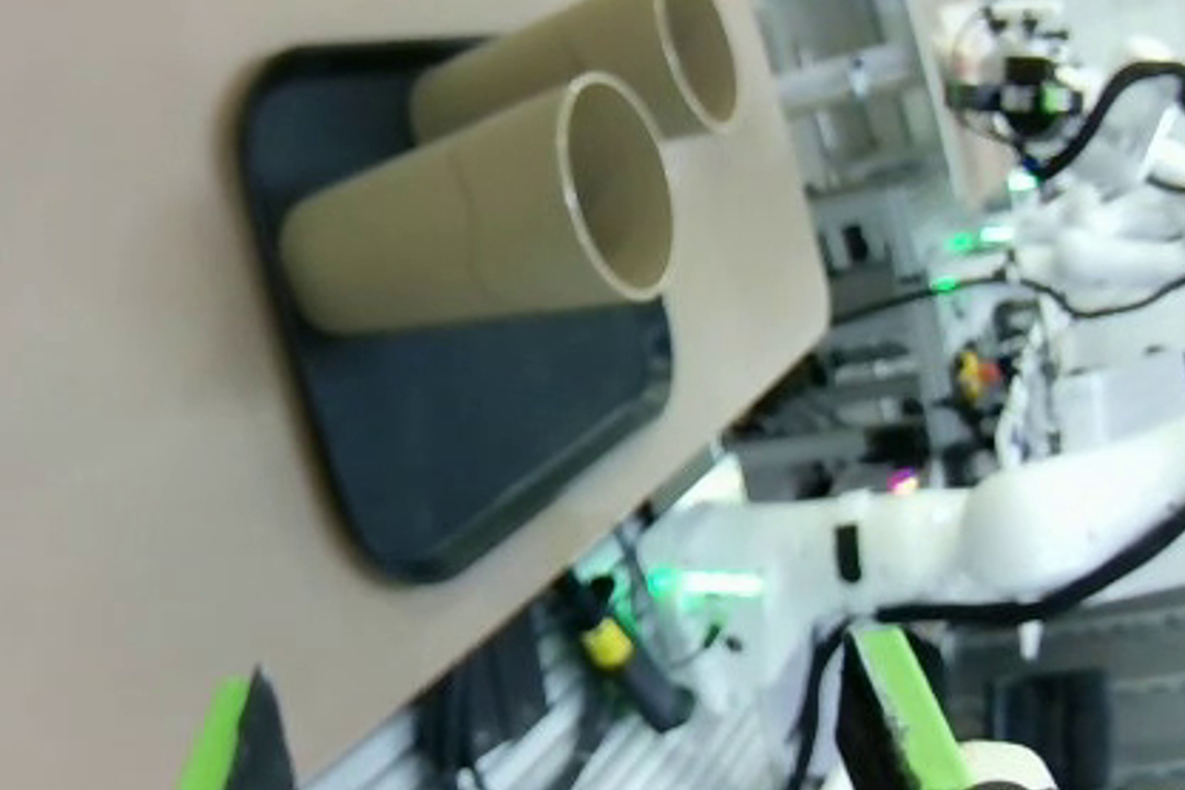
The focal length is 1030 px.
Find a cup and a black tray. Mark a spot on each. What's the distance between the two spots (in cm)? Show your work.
Cup: pixel (538, 211), depth ~ 35.3 cm
Black tray: pixel (450, 427), depth ~ 52.0 cm
Difference in the image plane ~ 10.1 cm
Depth difference = 52.0 - 35.3 = 16.7 cm
Total distance = sqrt(difference in the image plane**2 + depth difference**2) = sqrt(10.1**2 + 16.7**2) = 19.5 cm
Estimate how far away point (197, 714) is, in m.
0.371
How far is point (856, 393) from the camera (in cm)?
247.4
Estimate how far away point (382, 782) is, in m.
0.631
